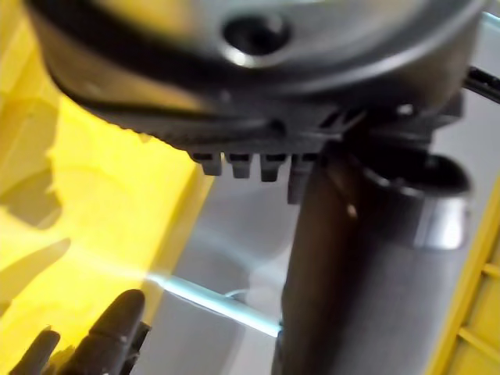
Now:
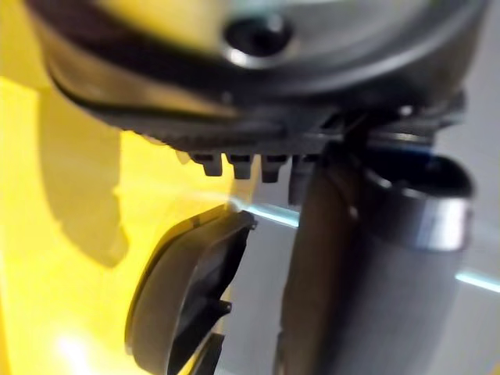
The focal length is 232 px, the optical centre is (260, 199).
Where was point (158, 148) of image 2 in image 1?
[89, 279]
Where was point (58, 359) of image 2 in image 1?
out of view
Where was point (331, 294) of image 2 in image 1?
on the gripper
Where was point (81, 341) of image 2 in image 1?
out of view
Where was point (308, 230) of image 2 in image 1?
on the gripper
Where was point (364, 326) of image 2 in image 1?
on the gripper
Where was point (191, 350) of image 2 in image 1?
out of view
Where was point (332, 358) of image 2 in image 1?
on the gripper
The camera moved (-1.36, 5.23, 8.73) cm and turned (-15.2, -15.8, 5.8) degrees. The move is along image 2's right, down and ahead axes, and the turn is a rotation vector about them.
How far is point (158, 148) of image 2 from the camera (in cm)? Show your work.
Match in image 1: (89, 279)
Lens distortion: small
With the camera's turn undone = (89, 279) rotated by (15.2, 15.8, -5.8) degrees = (183, 219)
Parallax in y = 219 - 148 = 71 px
Pixels from centre = 219 - 199 = 20 px
Depth = (focal length × move down - pixels from centre × move ahead) / parallax = (232 × 5.23 - 20 × 8.73) / 71 = (1213.36 - 174.6) / 71 = 1038.76 / 71 = 14.6 cm
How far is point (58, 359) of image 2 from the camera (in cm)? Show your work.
Match in image 1: out of view, so can't triangulate
Depth ≈ 11.8 cm
